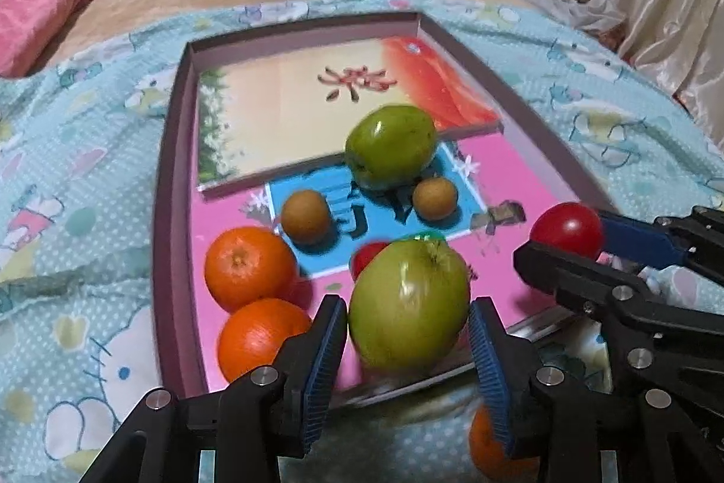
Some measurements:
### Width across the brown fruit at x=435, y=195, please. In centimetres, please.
~2.3 cm.

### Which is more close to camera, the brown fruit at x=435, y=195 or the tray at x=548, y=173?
The brown fruit.

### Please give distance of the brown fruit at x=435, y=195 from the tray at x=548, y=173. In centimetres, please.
~8.5 cm.

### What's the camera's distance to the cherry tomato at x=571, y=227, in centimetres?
~13.3 cm.

